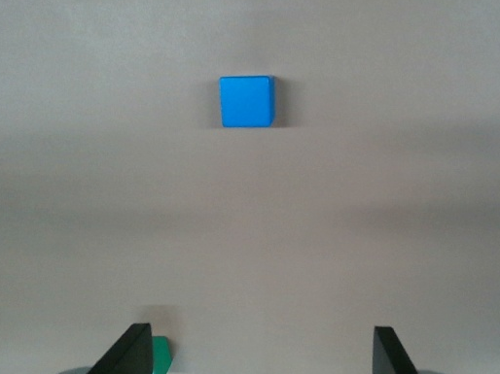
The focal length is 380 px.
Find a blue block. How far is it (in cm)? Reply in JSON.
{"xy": [246, 95], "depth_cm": 36.4}
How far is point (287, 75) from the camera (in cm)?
40.5
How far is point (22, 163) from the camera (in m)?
0.458
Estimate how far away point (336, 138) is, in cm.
42.5
